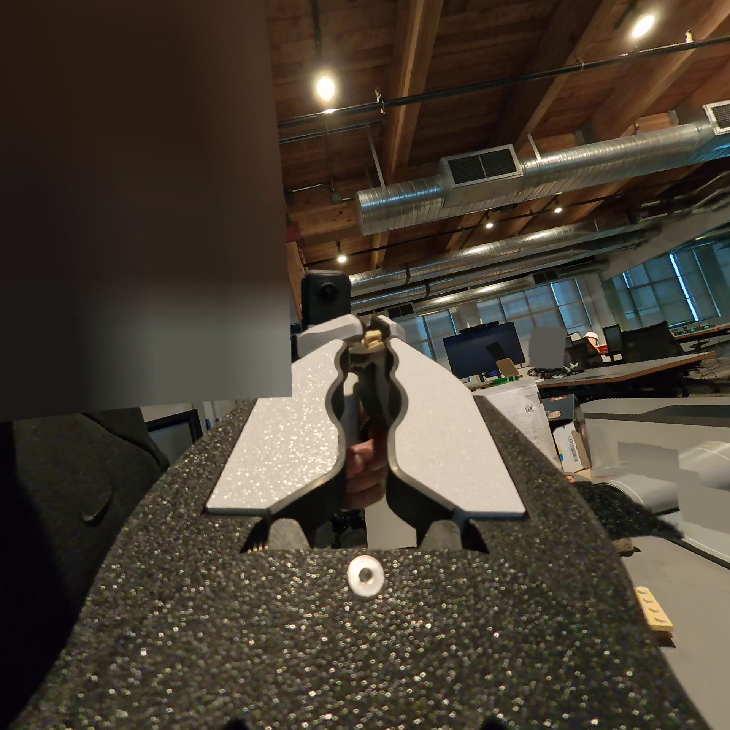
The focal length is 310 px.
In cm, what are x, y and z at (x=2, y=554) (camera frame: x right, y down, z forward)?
(-17.1, 8.9, 14.4)

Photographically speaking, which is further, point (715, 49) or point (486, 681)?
point (715, 49)

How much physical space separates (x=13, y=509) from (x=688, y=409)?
92.6 cm

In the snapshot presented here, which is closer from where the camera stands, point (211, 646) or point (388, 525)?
point (211, 646)

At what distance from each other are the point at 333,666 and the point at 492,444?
56 millimetres

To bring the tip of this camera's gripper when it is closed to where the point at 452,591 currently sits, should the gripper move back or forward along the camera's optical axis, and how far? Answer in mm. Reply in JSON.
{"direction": "back", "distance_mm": 96}

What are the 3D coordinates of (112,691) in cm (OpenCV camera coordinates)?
(-3.2, 4.1, 3.8)

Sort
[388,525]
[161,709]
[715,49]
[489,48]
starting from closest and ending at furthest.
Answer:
[161,709] → [388,525] → [489,48] → [715,49]

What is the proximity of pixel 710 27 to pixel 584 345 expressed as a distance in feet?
9.231

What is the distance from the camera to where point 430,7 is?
1775mm

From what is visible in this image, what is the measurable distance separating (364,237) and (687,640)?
4.954m

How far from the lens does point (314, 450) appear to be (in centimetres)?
7.6

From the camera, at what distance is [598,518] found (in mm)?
239

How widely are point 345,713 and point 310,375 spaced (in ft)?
0.255

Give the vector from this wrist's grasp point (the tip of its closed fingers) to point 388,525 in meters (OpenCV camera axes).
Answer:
(0.033, 0.234, 0.283)

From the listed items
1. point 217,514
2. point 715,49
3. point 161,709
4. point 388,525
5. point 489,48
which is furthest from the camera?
point 715,49

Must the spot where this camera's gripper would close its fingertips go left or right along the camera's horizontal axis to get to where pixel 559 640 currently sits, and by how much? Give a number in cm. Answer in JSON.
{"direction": "right", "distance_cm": 2.8}

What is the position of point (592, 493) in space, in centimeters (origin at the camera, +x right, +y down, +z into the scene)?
(21.8, 12.3, 29.4)

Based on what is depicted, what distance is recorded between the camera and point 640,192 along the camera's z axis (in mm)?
4981

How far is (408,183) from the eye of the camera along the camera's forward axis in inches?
113.14

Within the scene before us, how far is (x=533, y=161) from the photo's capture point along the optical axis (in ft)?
9.540

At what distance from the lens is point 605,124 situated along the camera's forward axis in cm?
340.4

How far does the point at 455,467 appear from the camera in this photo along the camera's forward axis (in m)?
0.072

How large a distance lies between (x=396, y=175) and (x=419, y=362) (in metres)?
3.575

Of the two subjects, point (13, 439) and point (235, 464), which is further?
point (13, 439)

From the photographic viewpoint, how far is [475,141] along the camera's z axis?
3.396 m

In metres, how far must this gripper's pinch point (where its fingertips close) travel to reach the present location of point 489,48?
3.553
